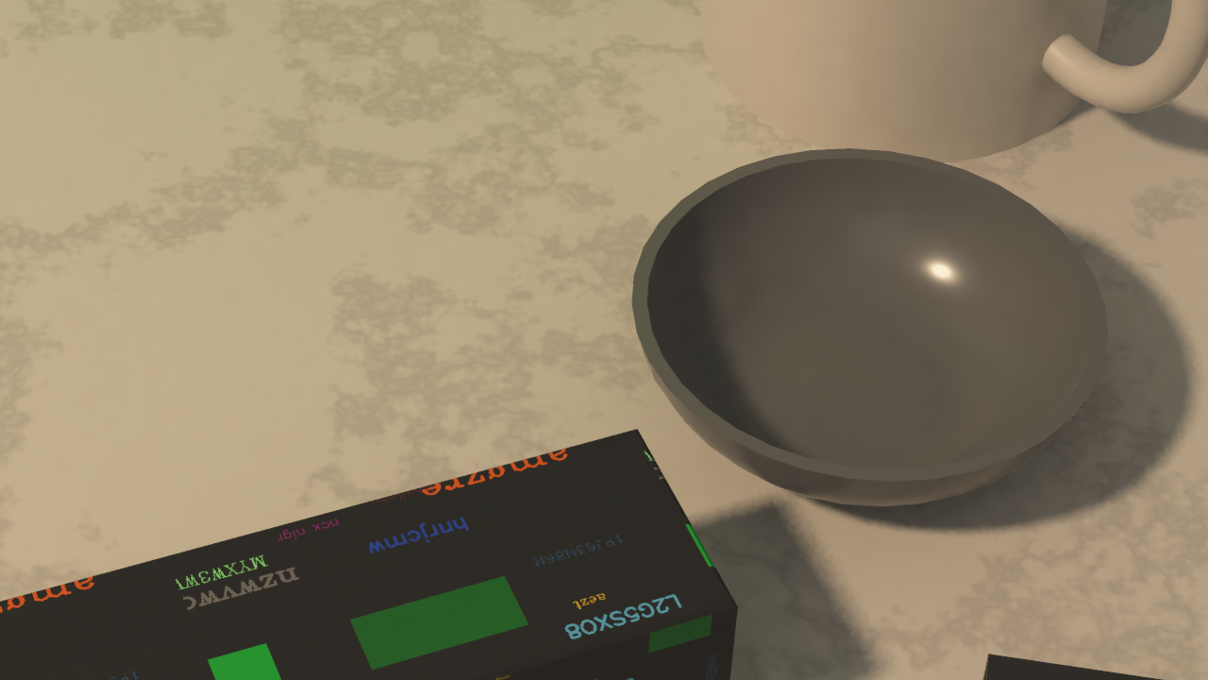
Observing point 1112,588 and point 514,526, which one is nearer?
point 514,526

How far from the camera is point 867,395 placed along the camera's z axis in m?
0.597

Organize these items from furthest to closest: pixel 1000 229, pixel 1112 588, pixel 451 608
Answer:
pixel 1000 229, pixel 1112 588, pixel 451 608

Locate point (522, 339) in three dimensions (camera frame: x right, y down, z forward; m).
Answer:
(-0.017, 0.000, 0.610)

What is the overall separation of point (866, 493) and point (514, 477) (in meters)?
0.069

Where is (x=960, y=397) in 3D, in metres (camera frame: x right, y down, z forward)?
(0.071, 0.011, 0.598)

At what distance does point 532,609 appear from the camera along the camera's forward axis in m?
0.508

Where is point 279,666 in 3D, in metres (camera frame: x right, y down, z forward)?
(-0.054, 0.054, 0.498)

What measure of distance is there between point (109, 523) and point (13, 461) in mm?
26

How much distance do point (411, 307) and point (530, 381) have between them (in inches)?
1.27

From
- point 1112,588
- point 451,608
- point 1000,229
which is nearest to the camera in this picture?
point 451,608

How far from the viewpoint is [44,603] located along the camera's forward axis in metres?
0.505

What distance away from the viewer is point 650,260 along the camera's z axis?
1.930ft

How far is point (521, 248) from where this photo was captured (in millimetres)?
630

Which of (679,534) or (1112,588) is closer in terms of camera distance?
(679,534)

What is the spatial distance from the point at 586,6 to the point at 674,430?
136mm

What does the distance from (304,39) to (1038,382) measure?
19.2 cm

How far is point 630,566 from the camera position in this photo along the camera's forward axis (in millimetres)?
516

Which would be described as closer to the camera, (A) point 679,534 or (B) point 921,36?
(A) point 679,534

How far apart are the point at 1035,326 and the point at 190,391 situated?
6.70 inches

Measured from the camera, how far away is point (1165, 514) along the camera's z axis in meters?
0.583

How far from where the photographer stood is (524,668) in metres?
0.500

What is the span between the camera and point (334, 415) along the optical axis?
23.36 inches
